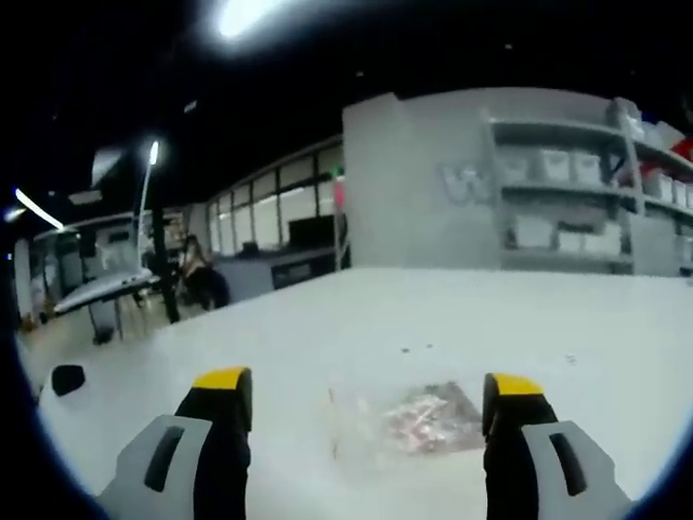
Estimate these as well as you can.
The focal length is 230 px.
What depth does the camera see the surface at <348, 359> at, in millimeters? 290 millimeters
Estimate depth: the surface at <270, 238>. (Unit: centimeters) 410.4 centimeters
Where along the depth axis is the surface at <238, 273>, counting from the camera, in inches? 86.5 inches
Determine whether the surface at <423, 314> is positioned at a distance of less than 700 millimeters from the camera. yep
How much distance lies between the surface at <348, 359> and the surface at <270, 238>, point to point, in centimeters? 425.5 centimeters
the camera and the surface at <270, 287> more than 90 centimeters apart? yep
